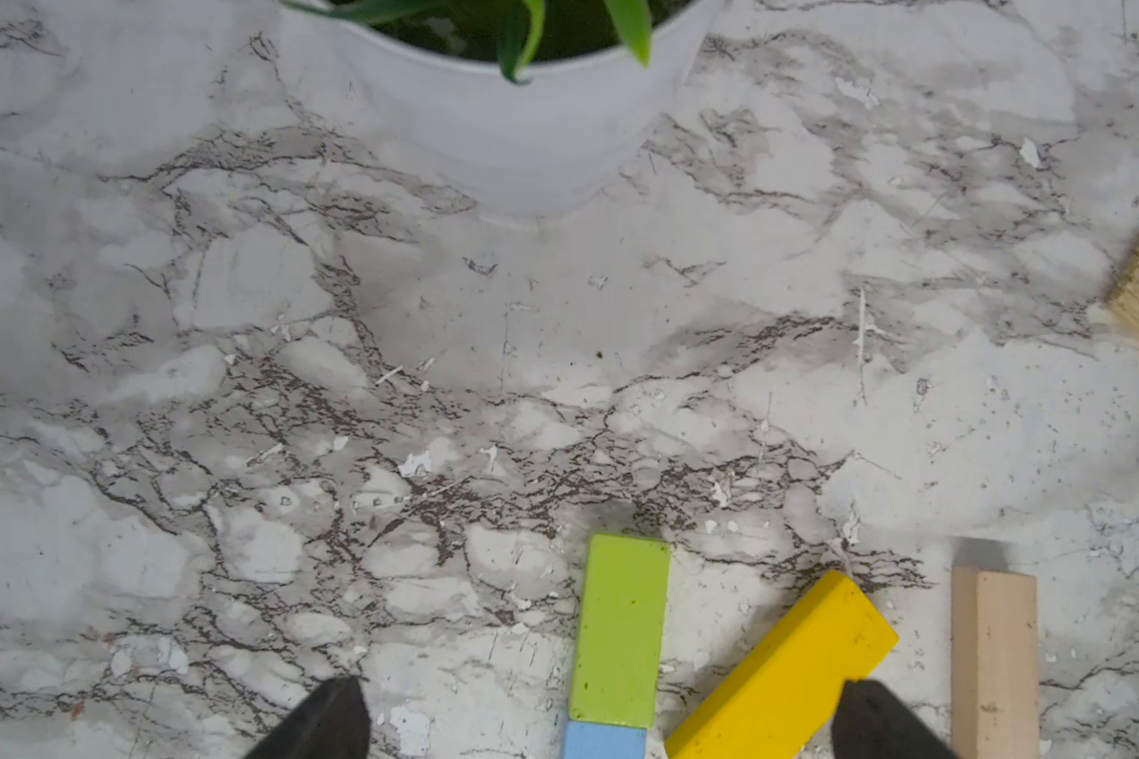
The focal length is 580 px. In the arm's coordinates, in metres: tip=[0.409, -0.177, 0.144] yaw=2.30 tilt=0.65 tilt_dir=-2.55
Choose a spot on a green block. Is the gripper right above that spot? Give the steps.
Green block: at (620, 630)
Where the gripper would land: (560, 580)
Gap right in the picture ≈ 0.021 m
Gap up in the picture ≈ -0.015 m
Picture right, in the arm's axes = (cos(yaw), sin(yaw)) = (cos(2.30), sin(2.30)) = (-0.666, 0.746)
Picture up, in the arm's axes = (-sin(yaw), cos(yaw)) = (-0.746, -0.666)
Move = gap right × picture right + gap up × picture up = 0.021 × (-0.666, 0.746) + (-0.015) × (-0.746, -0.666) = (-0.003, 0.026) m
Target = tip + move = (0.409, -0.177) + (-0.003, 0.026) = (0.406, -0.151) m
Length of the move = √((-0.003)² + 0.026²) = 0.026 m
Lined up (within 0.02 m)? 0.026 ≥ 0.02, so no
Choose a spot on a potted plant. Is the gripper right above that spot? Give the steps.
Potted plant: at (521, 119)
Where the gripper would land: (560, 580)
Gap right in the picture ≈ -0.014 m
Gap up in the picture ≈ 0.116 m
Picture right, in the arm's axes = (cos(yaw), sin(yaw)) = (cos(2.30), sin(2.30)) = (-0.666, 0.746)
Picture up, in the arm's axes = (-sin(yaw), cos(yaw)) = (-0.746, -0.666)
Move = gap right × picture right + gap up × picture up = -0.014 × (-0.666, 0.746) + 0.116 × (-0.746, -0.666) = (-0.077, -0.088) m
Target = tip + move = (0.409, -0.177) + (-0.077, -0.088) = (0.332, -0.265) m
Length of the move = √((-0.077)² + (-0.088)²) = 0.117 m
Lined up (within 0.02 m)? 0.117 ≥ 0.02, so no
